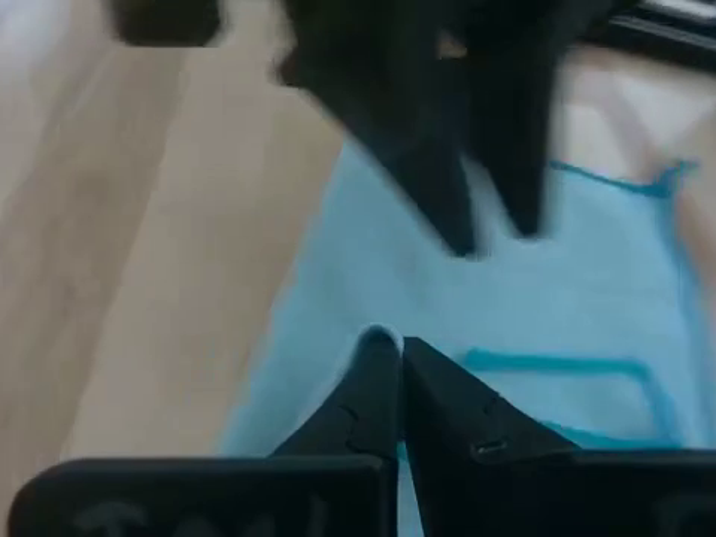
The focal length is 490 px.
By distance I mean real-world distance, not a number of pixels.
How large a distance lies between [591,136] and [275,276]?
238mm

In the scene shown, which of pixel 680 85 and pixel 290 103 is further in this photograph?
pixel 680 85

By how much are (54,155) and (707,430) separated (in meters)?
0.282

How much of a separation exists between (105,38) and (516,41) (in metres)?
0.209

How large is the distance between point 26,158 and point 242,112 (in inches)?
3.76

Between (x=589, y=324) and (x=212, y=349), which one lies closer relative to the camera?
(x=212, y=349)

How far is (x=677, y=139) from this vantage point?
0.341 metres

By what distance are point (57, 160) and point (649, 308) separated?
266 mm

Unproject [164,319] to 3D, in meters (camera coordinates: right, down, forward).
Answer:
(-0.065, 0.017, 0.161)

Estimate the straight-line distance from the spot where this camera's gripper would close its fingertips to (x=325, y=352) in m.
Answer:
0.064

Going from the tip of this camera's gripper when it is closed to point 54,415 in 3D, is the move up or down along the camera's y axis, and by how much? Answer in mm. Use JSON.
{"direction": "down", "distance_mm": 23}

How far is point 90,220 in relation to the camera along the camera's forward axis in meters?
0.178

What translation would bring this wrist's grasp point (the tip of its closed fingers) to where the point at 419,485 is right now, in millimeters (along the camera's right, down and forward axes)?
(2, 18, -26)

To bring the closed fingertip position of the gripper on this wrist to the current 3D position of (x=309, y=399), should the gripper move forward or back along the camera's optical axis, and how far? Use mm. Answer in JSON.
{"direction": "forward", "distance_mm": 48}

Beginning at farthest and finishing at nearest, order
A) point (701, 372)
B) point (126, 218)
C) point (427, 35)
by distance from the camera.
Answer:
point (701, 372)
point (126, 218)
point (427, 35)

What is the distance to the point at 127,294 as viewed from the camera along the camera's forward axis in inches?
6.43

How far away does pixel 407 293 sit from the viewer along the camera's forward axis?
195 mm

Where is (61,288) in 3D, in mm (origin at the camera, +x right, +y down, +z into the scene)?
(-99, 7, 159)

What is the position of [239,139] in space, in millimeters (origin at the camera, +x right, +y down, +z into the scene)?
(-55, -60, 225)

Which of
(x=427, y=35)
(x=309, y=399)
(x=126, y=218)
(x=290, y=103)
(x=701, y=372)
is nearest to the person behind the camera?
(x=427, y=35)

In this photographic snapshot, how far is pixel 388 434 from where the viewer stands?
64 mm

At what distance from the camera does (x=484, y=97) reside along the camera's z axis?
164 mm

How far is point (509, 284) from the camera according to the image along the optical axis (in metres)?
0.212

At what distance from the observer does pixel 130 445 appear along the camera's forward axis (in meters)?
0.136

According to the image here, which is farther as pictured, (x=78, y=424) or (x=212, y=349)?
(x=212, y=349)

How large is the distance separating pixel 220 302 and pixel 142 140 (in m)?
0.090

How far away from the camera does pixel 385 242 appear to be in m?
0.209
